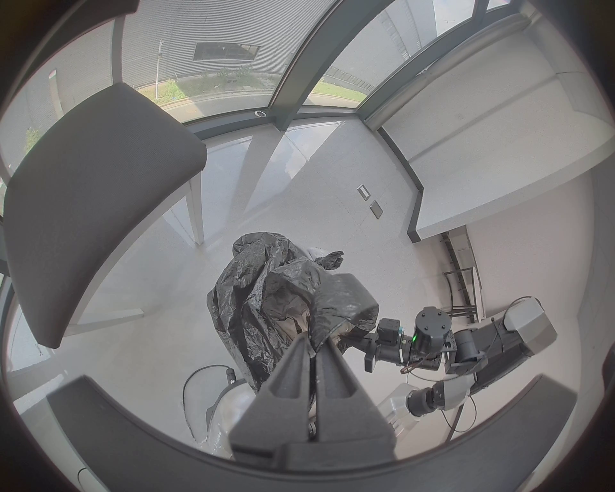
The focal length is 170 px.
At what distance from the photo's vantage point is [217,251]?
0.58 metres

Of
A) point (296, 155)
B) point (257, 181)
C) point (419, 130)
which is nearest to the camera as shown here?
point (257, 181)

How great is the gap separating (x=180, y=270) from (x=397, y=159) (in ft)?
8.86

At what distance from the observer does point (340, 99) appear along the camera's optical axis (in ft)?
4.30

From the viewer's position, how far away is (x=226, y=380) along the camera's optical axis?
1.468ft

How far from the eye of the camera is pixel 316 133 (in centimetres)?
115.5

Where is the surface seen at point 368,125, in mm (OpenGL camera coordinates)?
(806, 1597, -1806)

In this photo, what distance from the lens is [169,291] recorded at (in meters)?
0.45

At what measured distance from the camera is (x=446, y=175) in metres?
1.77

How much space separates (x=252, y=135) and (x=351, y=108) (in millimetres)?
1597

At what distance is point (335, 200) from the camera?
3.352ft

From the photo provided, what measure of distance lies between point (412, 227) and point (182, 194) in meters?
1.79

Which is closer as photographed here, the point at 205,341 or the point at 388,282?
the point at 205,341

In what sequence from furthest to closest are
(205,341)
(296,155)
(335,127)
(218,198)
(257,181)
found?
(335,127) → (296,155) → (257,181) → (218,198) → (205,341)

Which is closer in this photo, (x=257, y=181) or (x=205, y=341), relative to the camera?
(x=205, y=341)

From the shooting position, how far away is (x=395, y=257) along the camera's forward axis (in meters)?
1.24

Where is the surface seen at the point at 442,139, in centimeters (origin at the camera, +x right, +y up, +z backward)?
(176.3, 140.1, -154.4)

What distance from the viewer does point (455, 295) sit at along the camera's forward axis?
205.2 centimetres

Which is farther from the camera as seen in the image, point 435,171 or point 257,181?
point 435,171

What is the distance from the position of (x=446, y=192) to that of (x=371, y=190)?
41.21 inches

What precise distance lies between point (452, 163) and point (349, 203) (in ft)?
6.29

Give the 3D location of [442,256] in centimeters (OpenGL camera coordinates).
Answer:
(202.8, -14.4, -206.6)

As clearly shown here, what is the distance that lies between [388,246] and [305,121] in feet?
3.91
